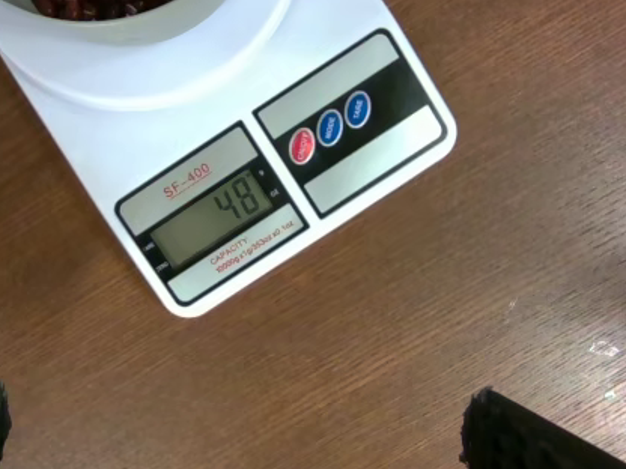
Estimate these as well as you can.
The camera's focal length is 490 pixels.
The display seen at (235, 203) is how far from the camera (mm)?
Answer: Estimated at 213 millimeters.
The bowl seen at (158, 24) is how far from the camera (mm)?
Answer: Estimated at 171 millimeters.
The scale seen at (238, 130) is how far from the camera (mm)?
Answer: Estimated at 211 millimeters.
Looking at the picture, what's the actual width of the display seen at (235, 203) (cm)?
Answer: Probably around 1.9 centimeters.
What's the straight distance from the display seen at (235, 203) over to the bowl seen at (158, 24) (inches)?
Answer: ~3.1 inches
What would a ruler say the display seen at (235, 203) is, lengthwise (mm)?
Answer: 51 millimeters or so.
